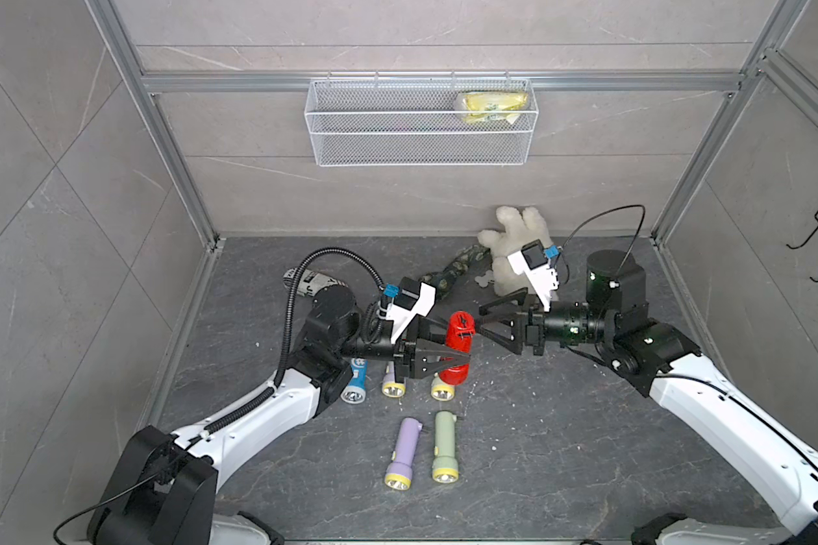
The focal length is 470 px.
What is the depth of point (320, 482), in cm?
84.5
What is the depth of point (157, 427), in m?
0.930
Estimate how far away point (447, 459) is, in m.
0.835
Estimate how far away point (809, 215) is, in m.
0.823
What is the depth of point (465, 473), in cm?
85.5
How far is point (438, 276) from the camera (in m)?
1.100
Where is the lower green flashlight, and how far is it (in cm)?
(445, 468), 82.1 cm
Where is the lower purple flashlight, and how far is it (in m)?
(398, 477), 0.819 m
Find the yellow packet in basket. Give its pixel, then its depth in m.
(479, 108), 0.868 m
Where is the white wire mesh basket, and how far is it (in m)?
(454, 121), 0.915 m
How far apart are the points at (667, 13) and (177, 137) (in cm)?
101.6
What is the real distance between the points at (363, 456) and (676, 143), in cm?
94.3
